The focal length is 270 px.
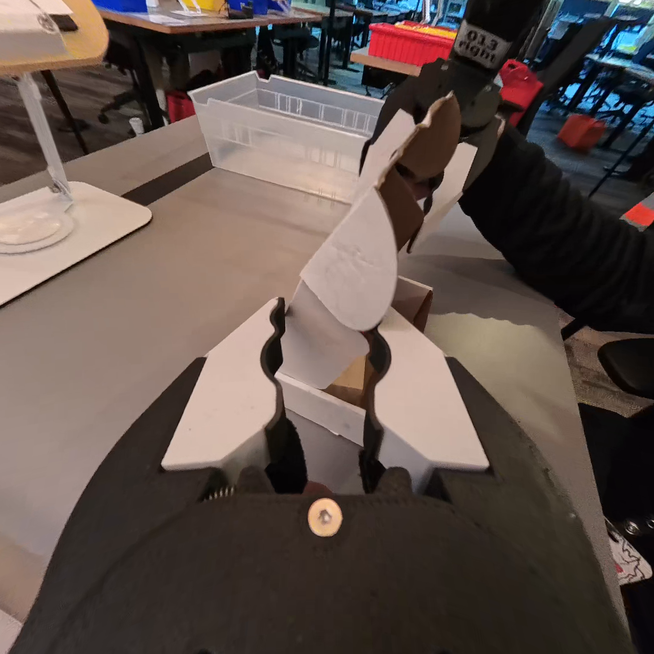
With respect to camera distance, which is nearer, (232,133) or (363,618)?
(363,618)

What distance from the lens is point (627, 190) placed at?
283.6 centimetres

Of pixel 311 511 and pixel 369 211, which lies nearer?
pixel 311 511

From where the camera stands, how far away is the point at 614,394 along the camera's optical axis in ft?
4.105

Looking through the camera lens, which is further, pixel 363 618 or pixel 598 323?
pixel 598 323

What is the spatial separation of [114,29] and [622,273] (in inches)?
110.44

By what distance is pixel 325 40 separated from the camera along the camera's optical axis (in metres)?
3.405

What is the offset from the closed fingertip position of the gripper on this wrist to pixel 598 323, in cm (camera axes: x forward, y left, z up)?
(21.1, -36.0, -1.1)

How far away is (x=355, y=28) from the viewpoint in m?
4.179

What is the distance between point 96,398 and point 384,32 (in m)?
1.890

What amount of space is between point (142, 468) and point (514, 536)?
0.249ft

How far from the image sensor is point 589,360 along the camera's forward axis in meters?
1.363

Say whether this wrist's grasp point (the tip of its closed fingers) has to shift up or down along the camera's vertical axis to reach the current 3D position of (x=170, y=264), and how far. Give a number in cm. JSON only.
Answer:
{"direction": "up", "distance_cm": 5.9}

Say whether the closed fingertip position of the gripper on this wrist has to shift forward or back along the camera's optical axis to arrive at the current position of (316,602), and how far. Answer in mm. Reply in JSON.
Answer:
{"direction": "back", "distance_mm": 112}

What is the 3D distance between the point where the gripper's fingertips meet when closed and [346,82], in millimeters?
5260

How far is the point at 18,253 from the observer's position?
0.991 feet

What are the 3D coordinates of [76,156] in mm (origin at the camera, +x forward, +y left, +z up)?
(1954, 1784, 1216)

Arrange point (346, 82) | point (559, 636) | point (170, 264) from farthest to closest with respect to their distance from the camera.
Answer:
point (346, 82) → point (170, 264) → point (559, 636)

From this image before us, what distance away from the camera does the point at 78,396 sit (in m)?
0.221

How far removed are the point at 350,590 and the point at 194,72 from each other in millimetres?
3469

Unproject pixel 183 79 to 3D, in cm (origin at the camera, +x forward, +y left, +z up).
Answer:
(224.7, 117.8, 202.3)

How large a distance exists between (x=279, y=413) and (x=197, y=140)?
664 mm

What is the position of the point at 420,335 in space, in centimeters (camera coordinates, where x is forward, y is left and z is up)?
(10.3, -3.5, -0.3)

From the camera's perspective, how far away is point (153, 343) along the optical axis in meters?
0.258

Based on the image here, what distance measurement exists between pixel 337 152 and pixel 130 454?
0.446 meters

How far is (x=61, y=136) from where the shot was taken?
2.120 metres

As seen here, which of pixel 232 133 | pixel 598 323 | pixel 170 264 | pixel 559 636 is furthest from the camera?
pixel 232 133
